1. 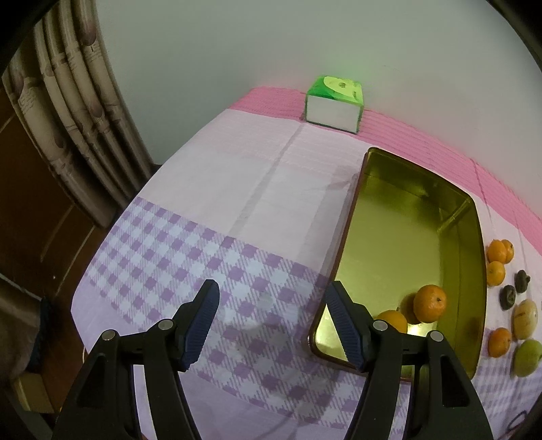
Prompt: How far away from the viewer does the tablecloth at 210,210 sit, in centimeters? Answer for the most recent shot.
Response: 23 cm

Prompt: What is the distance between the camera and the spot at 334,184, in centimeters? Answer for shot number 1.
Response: 25 cm

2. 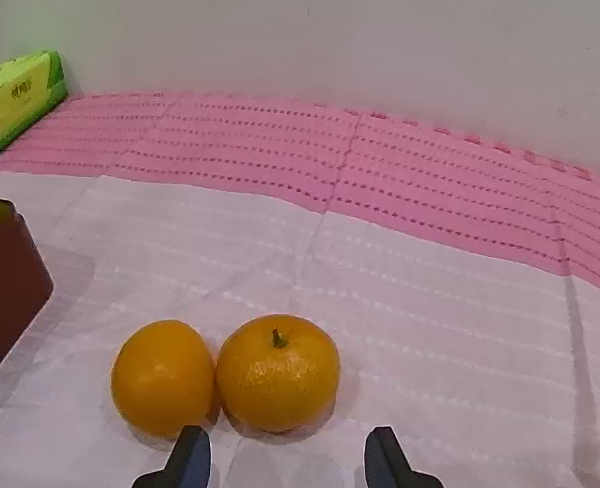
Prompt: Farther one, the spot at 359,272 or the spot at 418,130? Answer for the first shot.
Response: the spot at 418,130

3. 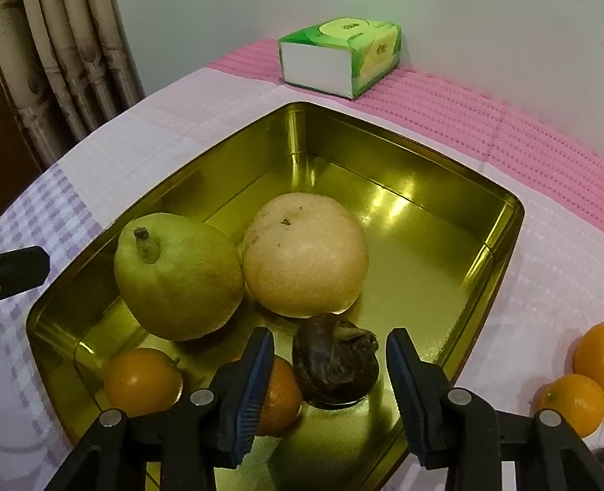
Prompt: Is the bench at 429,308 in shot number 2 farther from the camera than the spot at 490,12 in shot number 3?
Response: nope

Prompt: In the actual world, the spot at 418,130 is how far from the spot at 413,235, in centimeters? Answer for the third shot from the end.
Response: 30 cm

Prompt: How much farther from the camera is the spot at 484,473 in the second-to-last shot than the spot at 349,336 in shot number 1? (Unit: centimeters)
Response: 5 cm

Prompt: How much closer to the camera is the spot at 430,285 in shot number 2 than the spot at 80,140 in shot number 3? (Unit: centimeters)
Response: 63 cm

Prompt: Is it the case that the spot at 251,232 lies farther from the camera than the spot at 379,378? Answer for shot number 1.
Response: yep

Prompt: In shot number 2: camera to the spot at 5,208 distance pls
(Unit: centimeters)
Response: 17 cm

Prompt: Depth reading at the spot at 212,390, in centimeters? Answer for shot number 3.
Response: 8 cm

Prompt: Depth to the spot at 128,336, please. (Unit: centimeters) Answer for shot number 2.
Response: 17 cm

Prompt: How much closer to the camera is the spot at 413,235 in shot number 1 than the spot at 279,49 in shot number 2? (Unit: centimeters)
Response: 13 cm

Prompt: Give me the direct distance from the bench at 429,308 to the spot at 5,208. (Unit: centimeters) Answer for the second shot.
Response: 20 cm

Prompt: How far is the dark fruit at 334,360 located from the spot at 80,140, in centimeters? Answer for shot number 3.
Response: 110 cm

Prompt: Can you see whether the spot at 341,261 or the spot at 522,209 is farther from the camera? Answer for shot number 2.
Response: the spot at 522,209

